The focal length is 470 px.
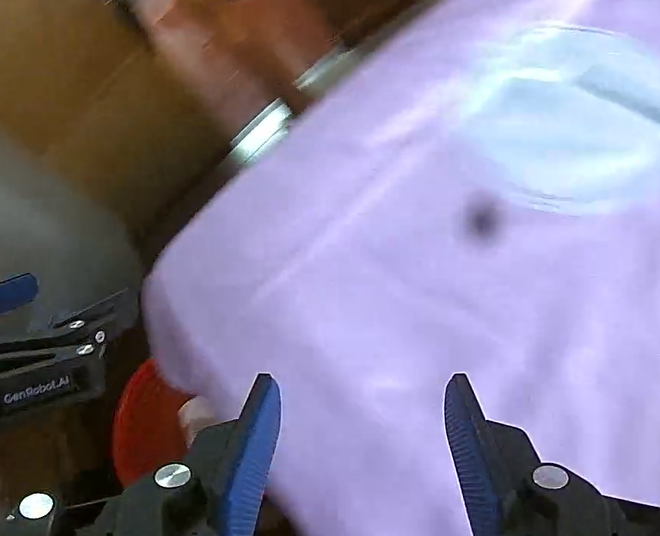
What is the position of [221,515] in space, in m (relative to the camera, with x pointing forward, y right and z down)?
(0.074, -0.020, 0.043)

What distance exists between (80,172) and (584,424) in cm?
165.9

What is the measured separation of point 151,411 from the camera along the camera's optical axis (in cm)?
57.5

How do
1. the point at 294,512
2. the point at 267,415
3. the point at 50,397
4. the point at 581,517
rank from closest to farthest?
1. the point at 581,517
2. the point at 267,415
3. the point at 50,397
4. the point at 294,512

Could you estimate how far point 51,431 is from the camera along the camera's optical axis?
1150 millimetres

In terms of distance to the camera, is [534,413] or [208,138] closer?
[534,413]

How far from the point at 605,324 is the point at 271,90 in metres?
0.484

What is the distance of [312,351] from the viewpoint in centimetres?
25.5

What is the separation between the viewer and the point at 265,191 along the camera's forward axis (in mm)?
317

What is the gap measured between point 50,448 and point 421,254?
4.225ft

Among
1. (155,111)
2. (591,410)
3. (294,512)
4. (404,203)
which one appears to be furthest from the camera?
(155,111)

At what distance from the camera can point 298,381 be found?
0.820 ft

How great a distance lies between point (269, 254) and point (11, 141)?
55.73 inches

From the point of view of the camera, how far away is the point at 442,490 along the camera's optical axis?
7.77 inches

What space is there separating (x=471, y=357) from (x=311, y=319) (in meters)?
0.091

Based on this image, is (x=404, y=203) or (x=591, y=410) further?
(x=404, y=203)

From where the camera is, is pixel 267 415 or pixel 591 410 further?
pixel 591 410

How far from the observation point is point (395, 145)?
0.291 metres

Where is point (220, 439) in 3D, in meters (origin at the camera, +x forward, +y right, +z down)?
(0.094, -0.023, 0.036)

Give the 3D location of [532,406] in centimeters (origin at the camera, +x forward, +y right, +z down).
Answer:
(20.0, 9.4, 6.5)

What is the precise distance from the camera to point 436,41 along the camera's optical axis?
0.312 meters

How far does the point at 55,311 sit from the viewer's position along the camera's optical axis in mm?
1288

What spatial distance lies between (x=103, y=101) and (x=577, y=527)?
1650mm
